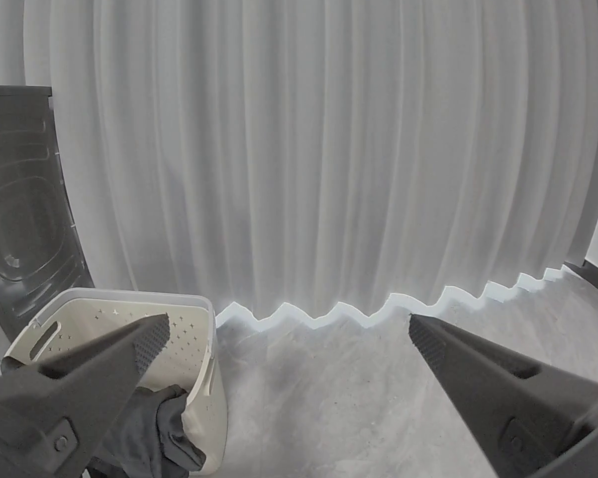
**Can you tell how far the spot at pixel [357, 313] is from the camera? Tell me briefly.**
Looks like 96.5 cm.

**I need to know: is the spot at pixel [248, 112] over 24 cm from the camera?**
Yes

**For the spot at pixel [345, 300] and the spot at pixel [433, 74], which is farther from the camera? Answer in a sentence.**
The farther one is the spot at pixel [345, 300].

